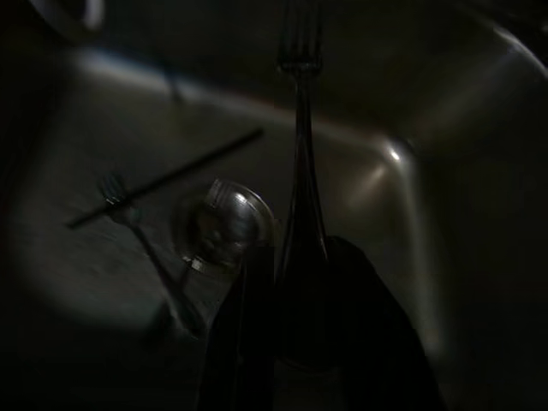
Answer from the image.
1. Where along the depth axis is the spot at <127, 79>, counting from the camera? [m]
0.379 m.
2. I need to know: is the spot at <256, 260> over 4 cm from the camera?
Yep
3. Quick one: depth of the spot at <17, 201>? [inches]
Close to 12.0 in.
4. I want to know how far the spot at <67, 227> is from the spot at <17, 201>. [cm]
About 4.6 cm apart.
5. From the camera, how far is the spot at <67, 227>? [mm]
Close to 312 mm.
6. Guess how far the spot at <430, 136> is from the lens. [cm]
I'd say 38.4 cm.
